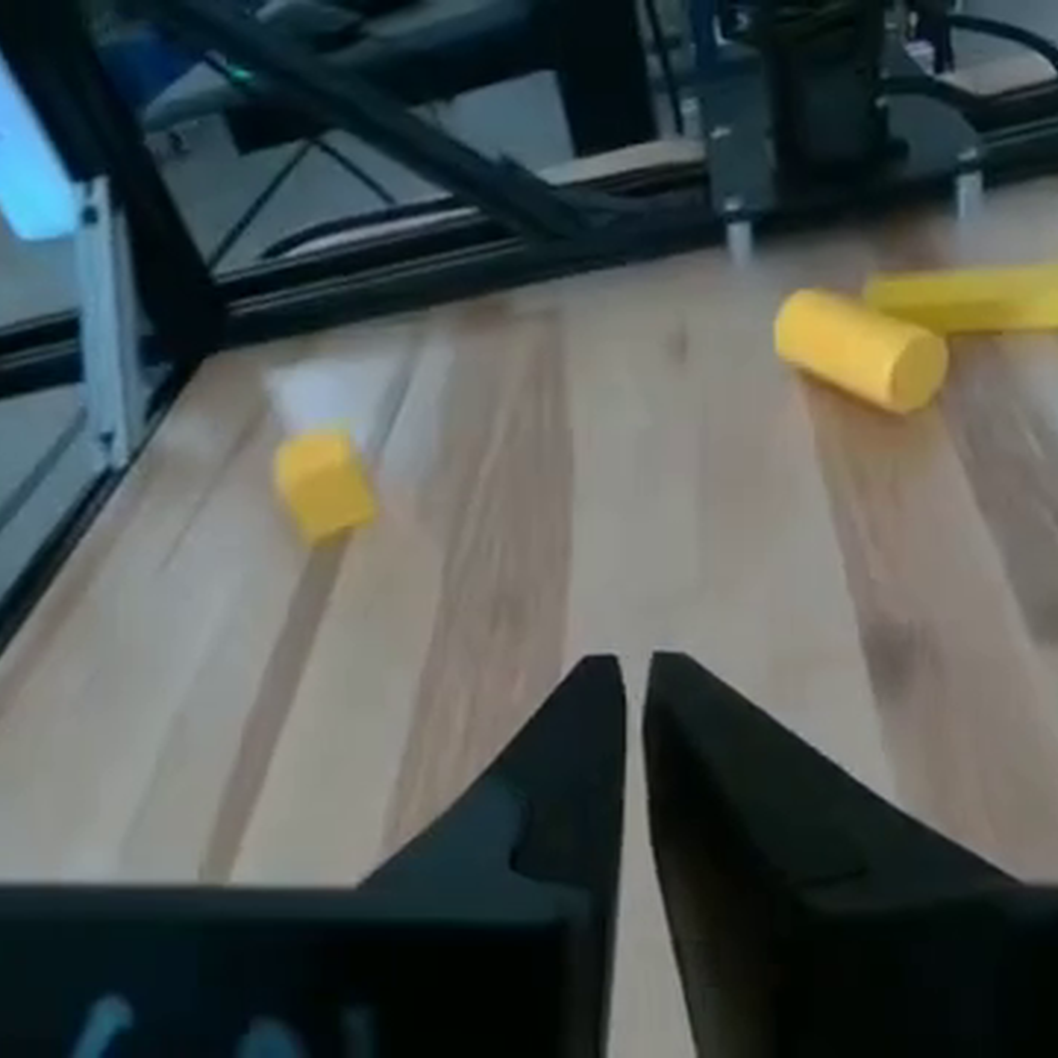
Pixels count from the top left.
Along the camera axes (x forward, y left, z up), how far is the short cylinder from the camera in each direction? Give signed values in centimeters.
(34.5, -11.5, 6.8)

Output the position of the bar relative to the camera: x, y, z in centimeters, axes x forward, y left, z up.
(36.4, -16.5, 9.2)

